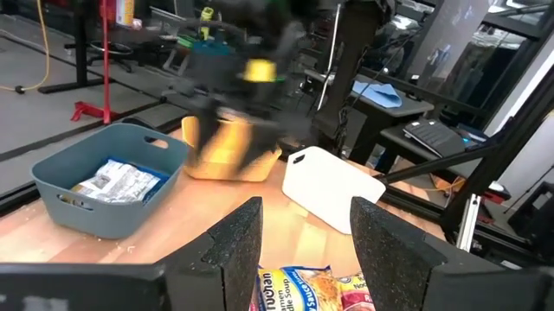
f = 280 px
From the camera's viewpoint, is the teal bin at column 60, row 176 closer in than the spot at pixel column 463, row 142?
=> Yes
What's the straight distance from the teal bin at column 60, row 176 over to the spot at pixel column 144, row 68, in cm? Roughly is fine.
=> Roughly 374cm
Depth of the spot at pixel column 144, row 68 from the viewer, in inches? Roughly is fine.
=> Roughly 143in
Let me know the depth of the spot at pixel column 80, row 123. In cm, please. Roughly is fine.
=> Roughly 215cm
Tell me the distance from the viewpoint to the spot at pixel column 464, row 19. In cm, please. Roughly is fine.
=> Roughly 105cm
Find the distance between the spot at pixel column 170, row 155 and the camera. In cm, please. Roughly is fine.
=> Roughly 54cm
